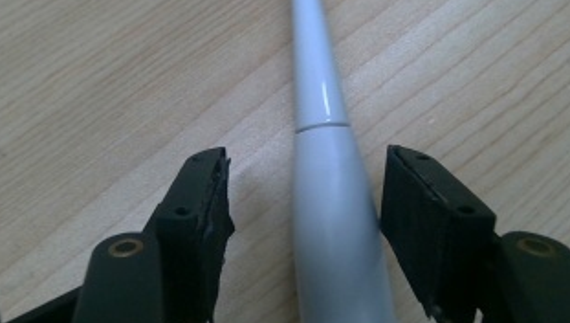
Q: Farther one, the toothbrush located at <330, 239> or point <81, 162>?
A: point <81, 162>
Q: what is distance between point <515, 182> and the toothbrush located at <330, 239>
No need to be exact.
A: approx. 7 cm
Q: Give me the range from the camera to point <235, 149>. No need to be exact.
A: approx. 13 cm
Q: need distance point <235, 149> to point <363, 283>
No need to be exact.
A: approx. 6 cm
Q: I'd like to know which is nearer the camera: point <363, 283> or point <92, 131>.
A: point <363, 283>
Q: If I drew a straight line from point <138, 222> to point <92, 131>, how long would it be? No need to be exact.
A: approx. 3 cm
